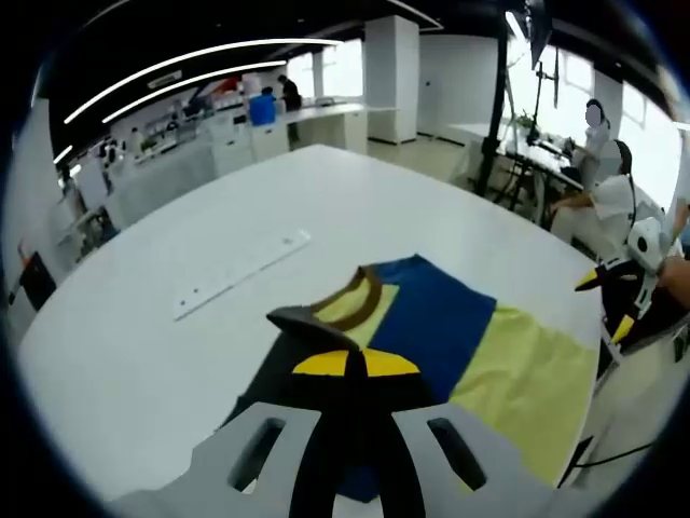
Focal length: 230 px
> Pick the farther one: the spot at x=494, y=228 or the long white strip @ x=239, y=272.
The spot at x=494, y=228
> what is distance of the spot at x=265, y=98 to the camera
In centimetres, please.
188 cm
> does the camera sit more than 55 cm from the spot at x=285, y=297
No
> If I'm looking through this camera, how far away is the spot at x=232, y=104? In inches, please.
172 in
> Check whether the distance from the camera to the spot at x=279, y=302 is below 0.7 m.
Yes
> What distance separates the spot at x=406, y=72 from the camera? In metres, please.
2.97 m
